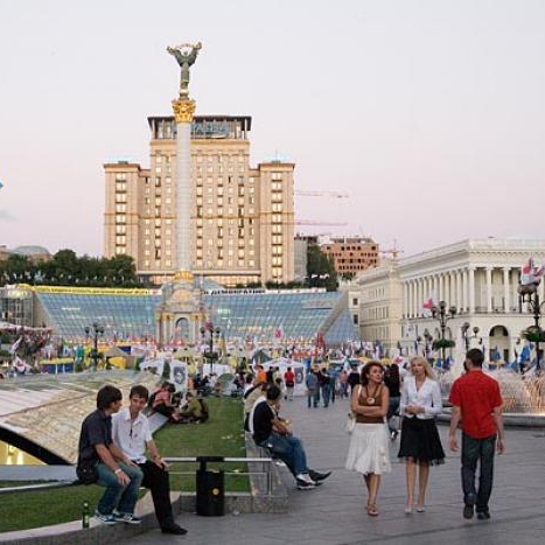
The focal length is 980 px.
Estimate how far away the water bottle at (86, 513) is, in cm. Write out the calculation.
Edge pixels: (85, 501), (85, 528)
Physical size ≈ 25.1 cm
Size in the image = 528 - 501 = 27 px
Distance = focal length · physical size / size in the image = 980 · 25.1 / 27 = 911.0 cm
